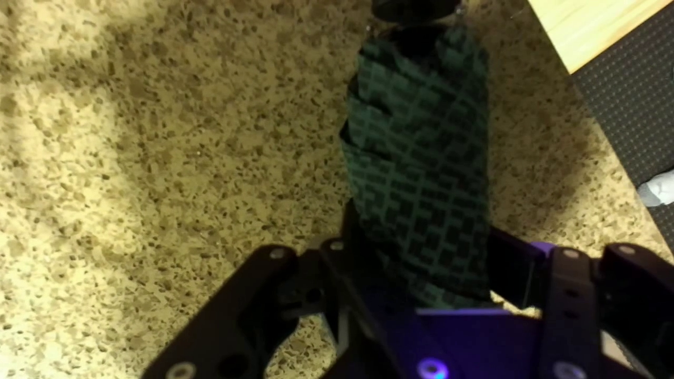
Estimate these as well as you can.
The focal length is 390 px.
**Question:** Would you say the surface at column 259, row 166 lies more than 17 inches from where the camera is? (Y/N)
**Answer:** N

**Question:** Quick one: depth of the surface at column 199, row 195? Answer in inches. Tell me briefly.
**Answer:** Close to 7.1 inches.

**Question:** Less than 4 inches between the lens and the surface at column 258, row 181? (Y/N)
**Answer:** N

